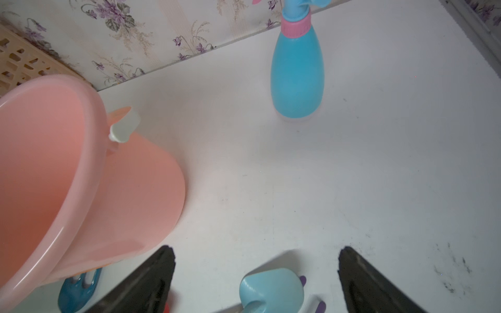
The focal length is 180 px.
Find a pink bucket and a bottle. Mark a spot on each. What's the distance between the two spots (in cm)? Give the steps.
Pink bucket: pixel (93, 193), depth ≈ 14.2 cm
Bottle: pixel (298, 60), depth ≈ 20.7 cm
Offset across the image ≈ 22.7 cm
Depth offset = 20.7 - 14.2 = 6.5 cm
Total distance = √(offset across the image² + depth offset²) = √(22.7² + 6.5²) = 23.6 cm
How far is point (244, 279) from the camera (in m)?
0.249
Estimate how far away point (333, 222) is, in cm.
24.8
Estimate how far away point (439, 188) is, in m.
0.230
